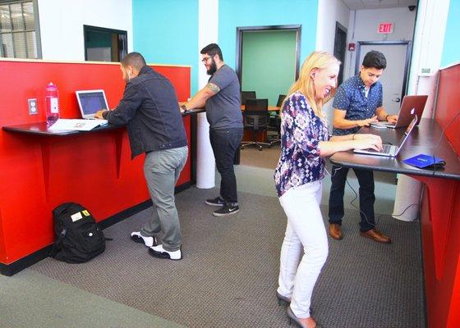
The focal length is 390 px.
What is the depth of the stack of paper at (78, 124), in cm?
237.9
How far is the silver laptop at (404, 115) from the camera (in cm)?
267.4
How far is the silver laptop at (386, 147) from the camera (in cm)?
173.5
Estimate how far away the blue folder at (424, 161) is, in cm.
156.6
